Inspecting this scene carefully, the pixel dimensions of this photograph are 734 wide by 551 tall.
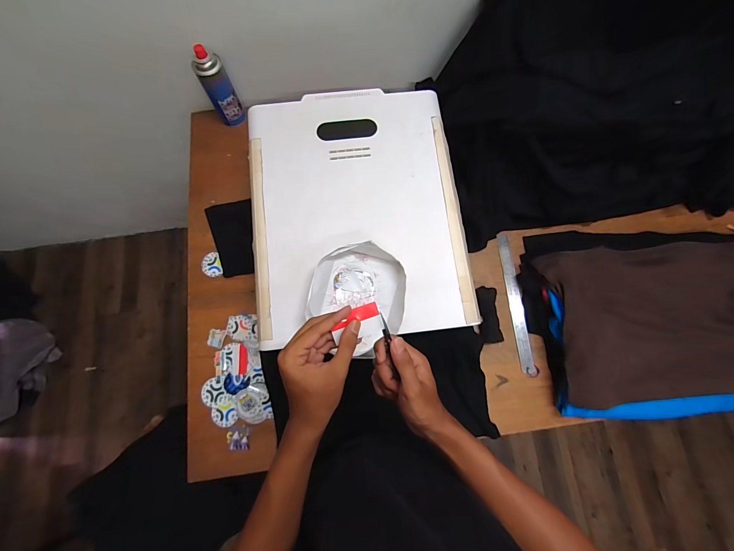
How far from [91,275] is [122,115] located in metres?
0.794

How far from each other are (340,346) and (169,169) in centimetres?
189.9

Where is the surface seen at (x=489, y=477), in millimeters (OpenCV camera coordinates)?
(145, 239, 377)

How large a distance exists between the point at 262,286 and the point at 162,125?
1.632 meters

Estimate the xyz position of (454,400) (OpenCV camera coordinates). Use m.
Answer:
(0.188, 0.270, 0.685)

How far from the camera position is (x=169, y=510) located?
4.163 feet

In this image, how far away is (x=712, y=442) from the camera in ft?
4.565

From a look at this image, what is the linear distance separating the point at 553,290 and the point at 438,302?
284 millimetres

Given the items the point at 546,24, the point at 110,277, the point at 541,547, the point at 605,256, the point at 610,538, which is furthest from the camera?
the point at 110,277

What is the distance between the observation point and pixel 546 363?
0.710 metres

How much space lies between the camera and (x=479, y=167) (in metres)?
0.698

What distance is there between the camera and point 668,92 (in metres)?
0.580

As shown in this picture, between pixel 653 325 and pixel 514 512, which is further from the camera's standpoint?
pixel 653 325

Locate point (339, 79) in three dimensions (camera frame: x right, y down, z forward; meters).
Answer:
(-0.073, -0.520, 0.843)

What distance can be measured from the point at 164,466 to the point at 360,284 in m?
1.292

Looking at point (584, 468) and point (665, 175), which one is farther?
point (584, 468)

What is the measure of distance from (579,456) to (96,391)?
2.126 meters

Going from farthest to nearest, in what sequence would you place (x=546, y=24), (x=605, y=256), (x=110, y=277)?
(x=110, y=277) → (x=605, y=256) → (x=546, y=24)

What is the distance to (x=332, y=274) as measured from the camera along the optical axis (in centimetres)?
57.5

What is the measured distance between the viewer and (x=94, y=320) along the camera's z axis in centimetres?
148.8

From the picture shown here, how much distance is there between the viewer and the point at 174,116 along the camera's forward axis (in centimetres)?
173.8

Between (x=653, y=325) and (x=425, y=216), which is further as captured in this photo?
(x=653, y=325)

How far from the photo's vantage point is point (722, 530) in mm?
1352
